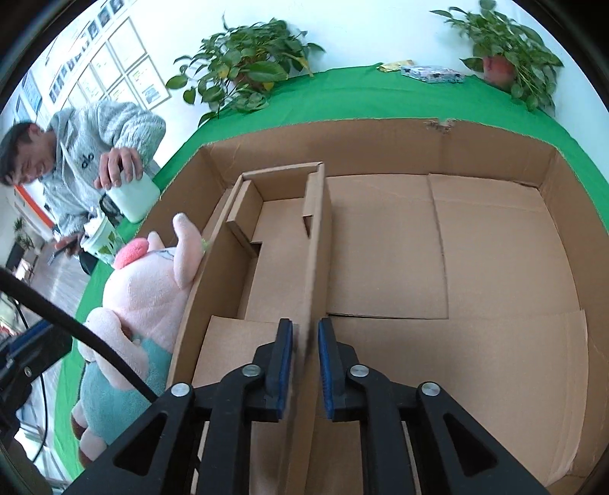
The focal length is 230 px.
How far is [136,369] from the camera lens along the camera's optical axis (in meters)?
0.109

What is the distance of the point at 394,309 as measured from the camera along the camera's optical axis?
180 mm

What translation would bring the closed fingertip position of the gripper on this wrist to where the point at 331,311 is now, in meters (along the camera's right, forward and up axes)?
(0.019, 0.063, -0.005)

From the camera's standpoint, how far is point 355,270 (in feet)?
0.685

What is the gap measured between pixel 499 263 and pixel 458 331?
0.283ft

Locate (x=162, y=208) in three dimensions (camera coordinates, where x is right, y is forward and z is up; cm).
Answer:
(-16.8, 22.9, 6.1)

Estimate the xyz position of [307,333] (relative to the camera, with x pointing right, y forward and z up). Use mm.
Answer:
(0, 121, -38)

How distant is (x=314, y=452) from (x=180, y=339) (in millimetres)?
127

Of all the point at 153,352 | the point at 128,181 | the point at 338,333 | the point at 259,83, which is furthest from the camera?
the point at 259,83

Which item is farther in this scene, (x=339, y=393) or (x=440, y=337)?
(x=440, y=337)

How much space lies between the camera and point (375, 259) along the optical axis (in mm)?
210

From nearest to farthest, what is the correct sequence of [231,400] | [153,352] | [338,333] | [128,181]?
[231,400] < [153,352] < [338,333] < [128,181]

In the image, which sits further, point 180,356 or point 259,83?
point 259,83

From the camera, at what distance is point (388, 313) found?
179 mm

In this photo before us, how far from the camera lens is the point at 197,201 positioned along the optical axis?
0.283 metres

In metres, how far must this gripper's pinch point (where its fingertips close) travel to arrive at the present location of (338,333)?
0.059

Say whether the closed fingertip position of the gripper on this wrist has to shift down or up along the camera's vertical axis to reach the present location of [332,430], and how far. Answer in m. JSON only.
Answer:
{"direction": "down", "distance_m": 0.087}

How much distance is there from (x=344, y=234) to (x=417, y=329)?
117 millimetres

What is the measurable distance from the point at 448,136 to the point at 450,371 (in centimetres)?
24.4

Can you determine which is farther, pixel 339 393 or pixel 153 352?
pixel 153 352

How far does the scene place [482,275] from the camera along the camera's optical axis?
0.171 meters

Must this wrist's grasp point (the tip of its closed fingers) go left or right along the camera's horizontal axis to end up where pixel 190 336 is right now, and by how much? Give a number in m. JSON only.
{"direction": "left", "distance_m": 0.083}

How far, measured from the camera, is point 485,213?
0.203 metres

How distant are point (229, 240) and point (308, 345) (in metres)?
0.122

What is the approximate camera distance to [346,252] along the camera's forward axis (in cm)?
22.2

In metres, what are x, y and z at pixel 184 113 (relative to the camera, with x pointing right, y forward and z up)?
(-0.780, 1.109, 0.934)

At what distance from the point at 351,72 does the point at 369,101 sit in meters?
0.414
